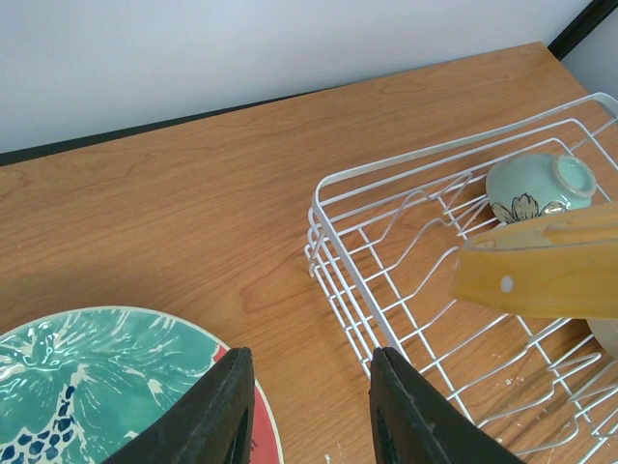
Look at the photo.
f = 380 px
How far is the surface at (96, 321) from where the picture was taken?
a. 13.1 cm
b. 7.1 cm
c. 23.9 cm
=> c. 23.9 cm
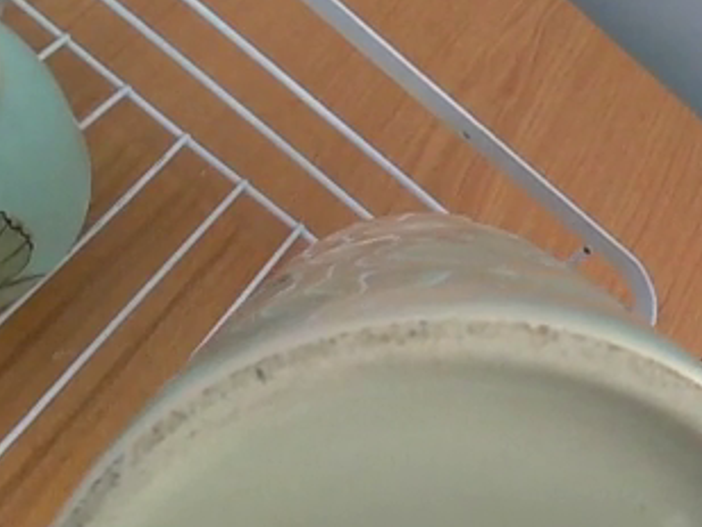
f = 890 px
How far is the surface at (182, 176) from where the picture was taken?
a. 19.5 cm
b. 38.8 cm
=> b. 38.8 cm
